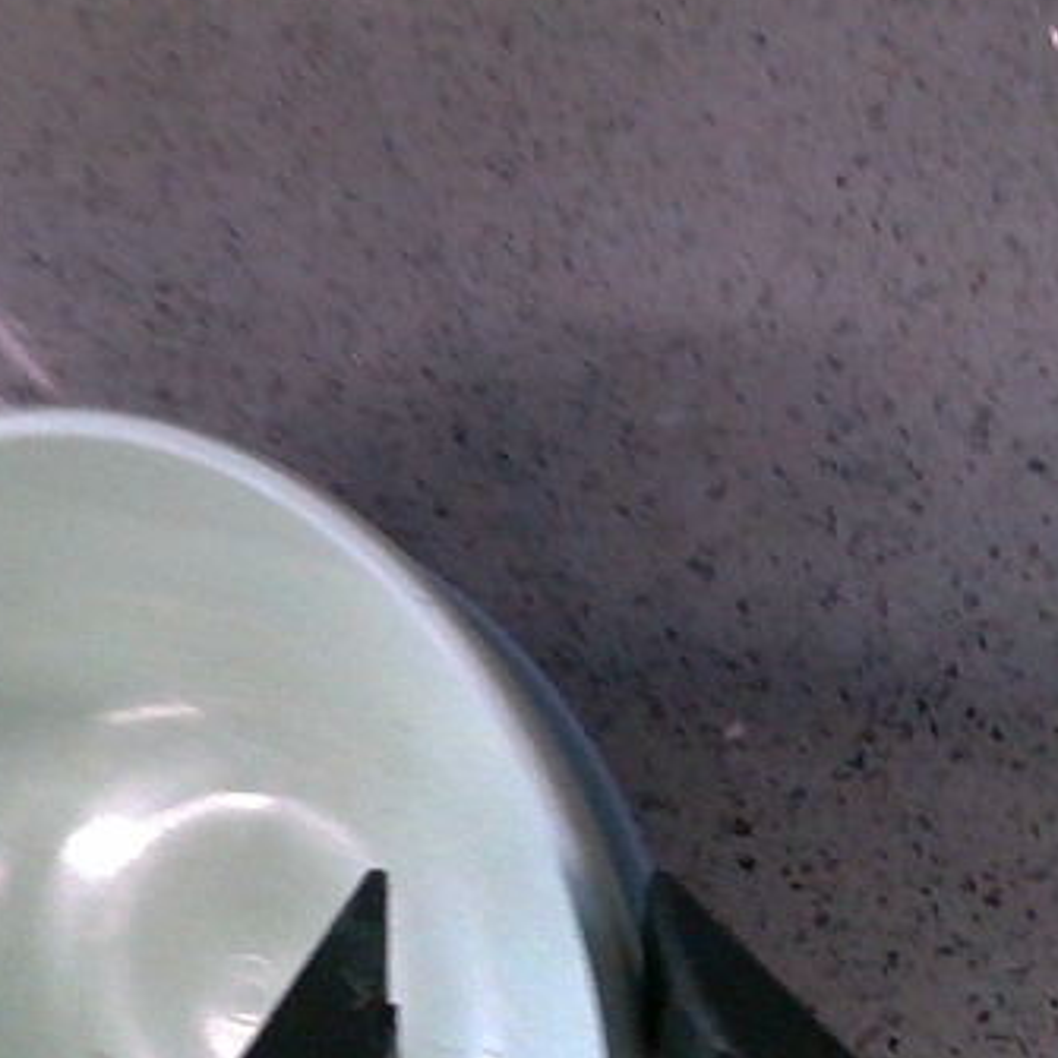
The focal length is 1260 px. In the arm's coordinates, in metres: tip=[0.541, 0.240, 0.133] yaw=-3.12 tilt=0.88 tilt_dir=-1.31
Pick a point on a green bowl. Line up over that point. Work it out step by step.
Green bowl: pixel (7, 765)
Where the gripper would land: (591, 965)
Gap right in the picture ≈ -0.070 m
Gap up in the picture ≈ 0.024 m
Picture right, in the arm's axes = (cos(yaw), sin(yaw)) = (cos(-3.12), sin(-3.12)) = (-1.000, -0.022)
Picture up, in the arm's axes = (-sin(yaw), cos(yaw)) = (0.022, -1.000)
Move = gap right × picture right + gap up × picture up = -0.070 × (-1.000, -0.022) + 0.024 × (0.022, -1.000) = (0.071, -0.022) m
New position = tip + move = (0.541, 0.240) + (0.071, -0.022) = (0.612, 0.218) m
Length of the move = √(0.071² + (-0.022)²) = 0.074 m
Lined up before moving (within 0.02 m)? 0.074 ≥ 0.02, so no
